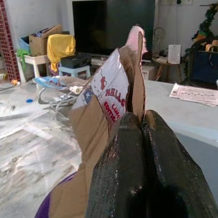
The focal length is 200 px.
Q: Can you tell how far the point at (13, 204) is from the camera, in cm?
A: ~106.6 cm
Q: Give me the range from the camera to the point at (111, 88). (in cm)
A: ~14.9 cm
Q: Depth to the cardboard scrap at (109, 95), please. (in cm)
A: ~15.2 cm
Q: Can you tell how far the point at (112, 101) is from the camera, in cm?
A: ~14.8 cm
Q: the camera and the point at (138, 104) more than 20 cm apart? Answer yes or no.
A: No
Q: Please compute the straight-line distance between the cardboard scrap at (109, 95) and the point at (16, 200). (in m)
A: ~1.156 m
